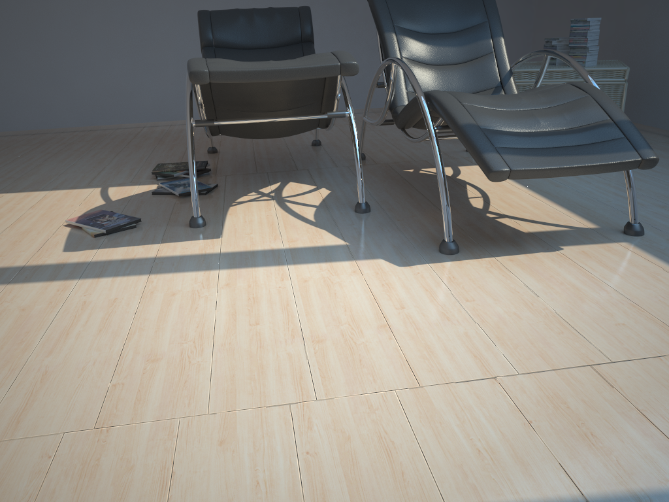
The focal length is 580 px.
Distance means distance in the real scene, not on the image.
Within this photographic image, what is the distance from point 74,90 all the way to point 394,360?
16.2 feet

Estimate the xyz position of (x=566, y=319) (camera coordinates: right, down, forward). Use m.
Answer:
(0.67, 0.20, 1.67)

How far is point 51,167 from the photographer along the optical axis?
396 centimetres

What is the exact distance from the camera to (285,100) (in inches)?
113

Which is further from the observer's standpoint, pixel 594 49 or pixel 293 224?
pixel 594 49

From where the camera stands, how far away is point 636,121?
4.39m

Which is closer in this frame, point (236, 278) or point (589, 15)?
point (236, 278)

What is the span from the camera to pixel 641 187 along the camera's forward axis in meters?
2.89

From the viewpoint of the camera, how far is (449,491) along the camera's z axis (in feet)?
3.52

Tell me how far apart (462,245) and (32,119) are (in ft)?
15.4

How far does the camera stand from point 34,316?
1.82 metres

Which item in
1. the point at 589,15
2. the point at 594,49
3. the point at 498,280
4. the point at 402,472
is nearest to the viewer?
the point at 402,472

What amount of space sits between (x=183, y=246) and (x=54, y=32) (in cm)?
386

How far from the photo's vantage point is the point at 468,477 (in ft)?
3.62

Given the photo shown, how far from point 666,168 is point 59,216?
10.7 feet

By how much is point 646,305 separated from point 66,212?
8.48 ft

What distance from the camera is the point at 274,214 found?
2.73m

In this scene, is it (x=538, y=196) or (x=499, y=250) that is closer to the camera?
(x=499, y=250)

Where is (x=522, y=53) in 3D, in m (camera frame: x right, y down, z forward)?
(1.91, -2.00, 5.87)

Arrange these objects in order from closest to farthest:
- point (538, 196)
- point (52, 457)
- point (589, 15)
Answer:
point (52, 457)
point (538, 196)
point (589, 15)

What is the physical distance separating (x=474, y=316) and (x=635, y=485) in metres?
0.70

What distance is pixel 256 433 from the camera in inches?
49.2

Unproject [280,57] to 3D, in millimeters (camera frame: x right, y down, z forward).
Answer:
(-338, -1212, 3637)
